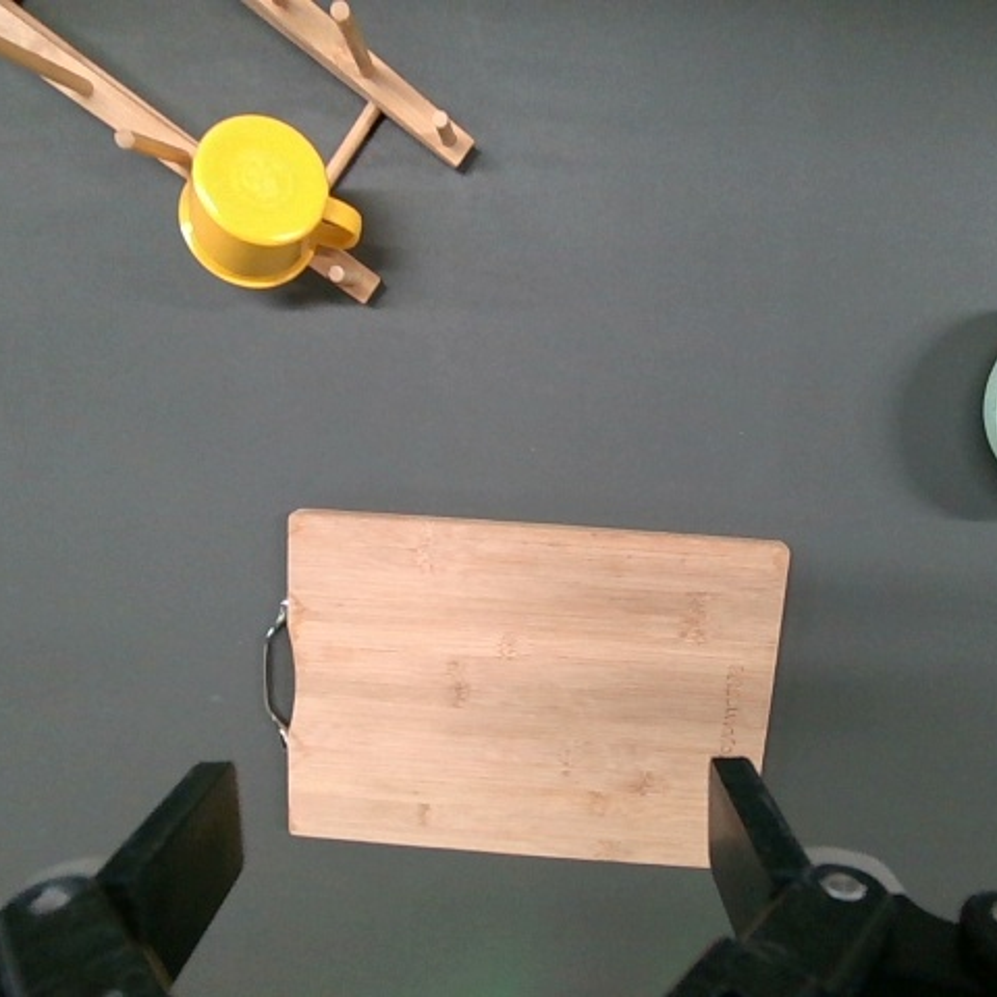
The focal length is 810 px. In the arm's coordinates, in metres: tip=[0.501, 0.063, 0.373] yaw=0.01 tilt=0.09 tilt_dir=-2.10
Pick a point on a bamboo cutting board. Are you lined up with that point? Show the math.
Bamboo cutting board: at (518, 686)
Where the gripper would land: (538, 507)
Gap right in the picture ≈ -0.015 m
Gap up in the picture ≈ -0.123 m
Picture right, in the arm's axes = (cos(yaw), sin(yaw)) = (cos(0.01), sin(0.01)) = (1.000, 0.010)
Picture up, in the arm's axes = (-sin(yaw), cos(yaw)) = (-0.010, 1.000)
Move = gap right × picture right + gap up × picture up = -0.015 × (1.000, 0.010) + (-0.123) × (-0.010, 1.000) = (-0.014, -0.123) m
Goal = tip + move = (0.501, 0.063) + (-0.014, -0.123) = (0.487, -0.060) m
Distance to move = √((-0.014)² + (-0.123)²) = 0.124 m
Lined up (within 0.02 m)? 0.124 ≥ 0.02, so no
